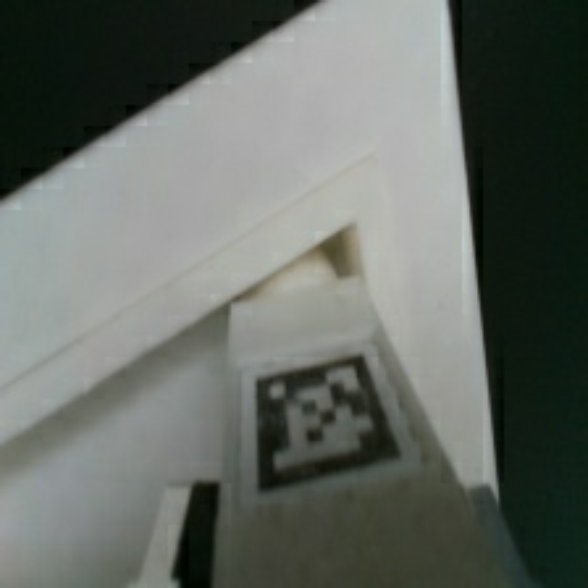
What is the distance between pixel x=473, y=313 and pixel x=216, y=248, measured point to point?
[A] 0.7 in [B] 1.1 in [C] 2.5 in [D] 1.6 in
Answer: C
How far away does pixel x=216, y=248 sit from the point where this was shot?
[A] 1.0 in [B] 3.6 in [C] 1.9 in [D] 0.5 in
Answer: B
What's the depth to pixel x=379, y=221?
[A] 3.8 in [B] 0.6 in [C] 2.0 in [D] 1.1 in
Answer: A
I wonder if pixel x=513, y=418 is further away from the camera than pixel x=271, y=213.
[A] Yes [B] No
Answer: A
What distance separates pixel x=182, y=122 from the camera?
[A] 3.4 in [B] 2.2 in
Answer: A
